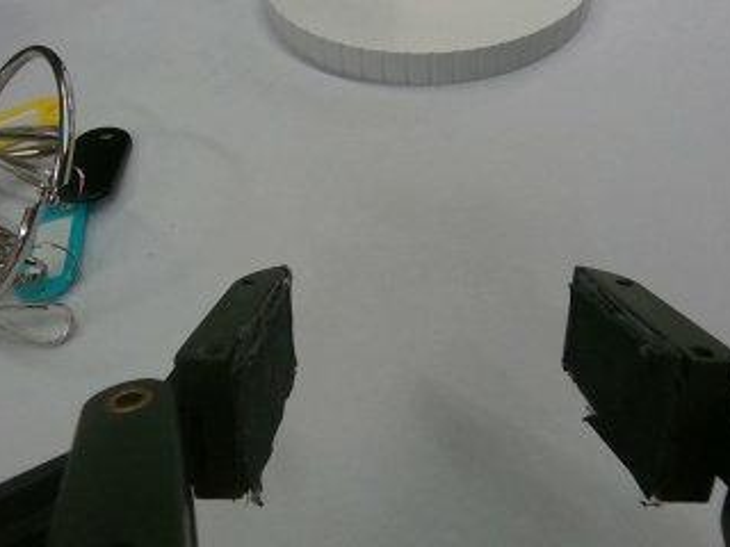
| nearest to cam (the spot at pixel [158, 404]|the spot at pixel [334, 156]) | the spot at pixel [158, 404] |
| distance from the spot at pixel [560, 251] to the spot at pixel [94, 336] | 15.7 cm |
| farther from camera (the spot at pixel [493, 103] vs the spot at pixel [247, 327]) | the spot at pixel [493, 103] |
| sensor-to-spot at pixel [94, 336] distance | 16.4 cm |
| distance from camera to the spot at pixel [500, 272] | 16.4 cm |
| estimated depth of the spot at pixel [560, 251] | 16.7 cm |
